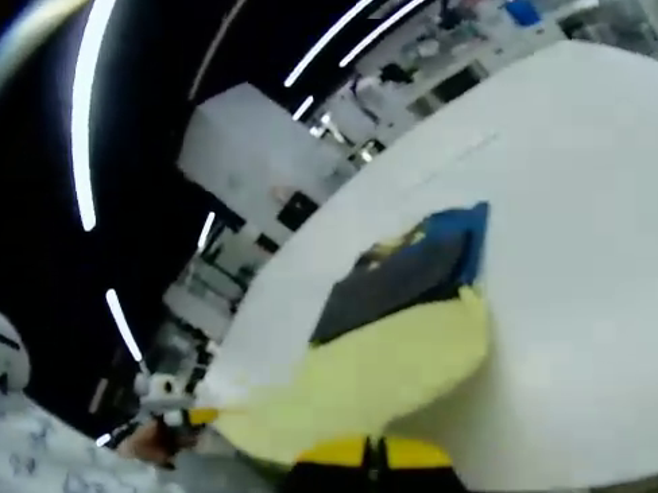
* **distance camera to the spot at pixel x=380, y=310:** 0.353 m
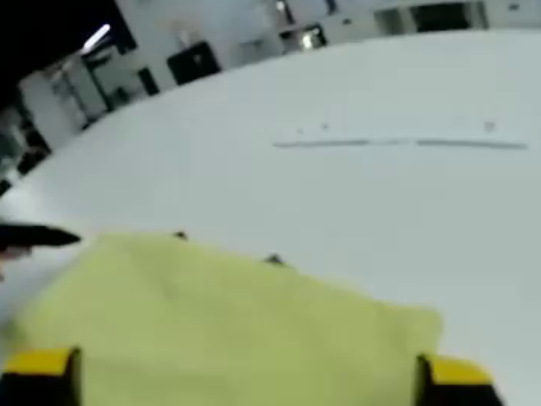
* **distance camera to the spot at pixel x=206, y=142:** 0.514 m
